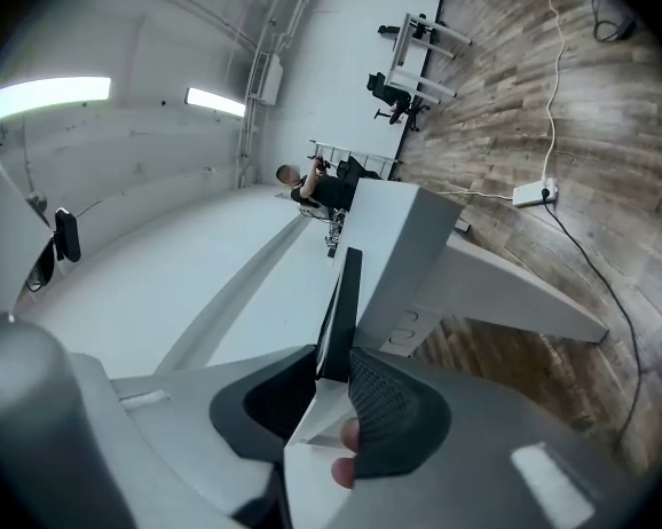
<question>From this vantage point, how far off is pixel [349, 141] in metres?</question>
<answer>3.0 meters.</answer>
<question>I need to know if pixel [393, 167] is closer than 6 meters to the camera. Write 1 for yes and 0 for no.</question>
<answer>1</answer>
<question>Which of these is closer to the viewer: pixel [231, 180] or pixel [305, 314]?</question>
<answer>Pixel [305, 314].</answer>
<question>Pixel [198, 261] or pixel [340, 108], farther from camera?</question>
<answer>Pixel [340, 108].</answer>
